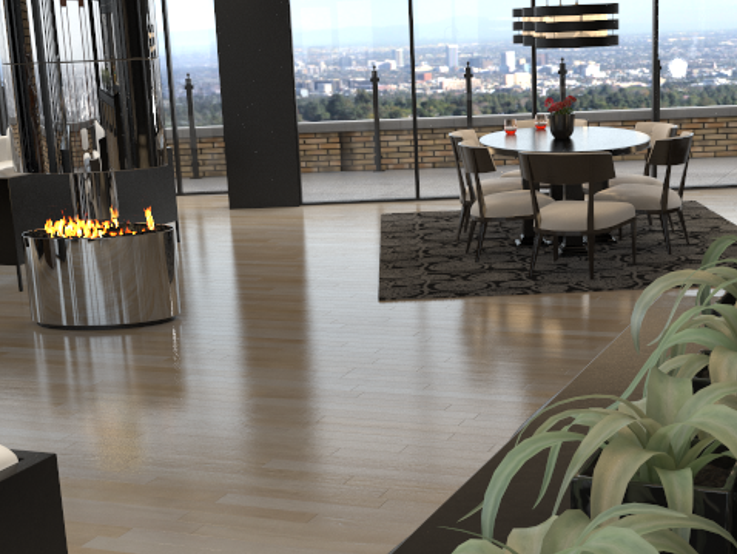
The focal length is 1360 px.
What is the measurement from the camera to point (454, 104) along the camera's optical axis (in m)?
12.7

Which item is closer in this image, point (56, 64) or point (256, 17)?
point (56, 64)

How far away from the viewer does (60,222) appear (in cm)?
790

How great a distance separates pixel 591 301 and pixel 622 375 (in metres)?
5.84

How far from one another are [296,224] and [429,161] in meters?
1.75

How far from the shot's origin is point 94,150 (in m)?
7.60

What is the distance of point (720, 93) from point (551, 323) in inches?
232

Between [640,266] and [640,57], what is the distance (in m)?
4.14

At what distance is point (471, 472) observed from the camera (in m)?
5.02

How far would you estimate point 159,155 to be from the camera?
7770 millimetres

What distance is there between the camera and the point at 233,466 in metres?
5.23

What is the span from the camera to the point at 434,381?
6.33 m

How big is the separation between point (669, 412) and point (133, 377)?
5.57 metres

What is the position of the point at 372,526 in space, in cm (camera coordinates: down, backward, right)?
(84, -452, 1)

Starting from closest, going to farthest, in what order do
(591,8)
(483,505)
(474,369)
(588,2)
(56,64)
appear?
(483,505)
(474,369)
(56,64)
(591,8)
(588,2)

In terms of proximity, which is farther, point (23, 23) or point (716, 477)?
point (23, 23)

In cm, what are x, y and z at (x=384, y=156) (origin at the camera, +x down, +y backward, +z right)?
(-110, -1277, 15)

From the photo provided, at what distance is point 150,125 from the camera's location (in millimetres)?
7702

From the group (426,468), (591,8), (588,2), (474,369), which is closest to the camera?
(426,468)

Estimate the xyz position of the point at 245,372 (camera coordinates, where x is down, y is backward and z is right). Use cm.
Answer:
(47, -668, -60)

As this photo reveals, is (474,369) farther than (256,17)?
No

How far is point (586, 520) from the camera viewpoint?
3.45 feet

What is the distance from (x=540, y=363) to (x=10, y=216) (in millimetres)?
4101
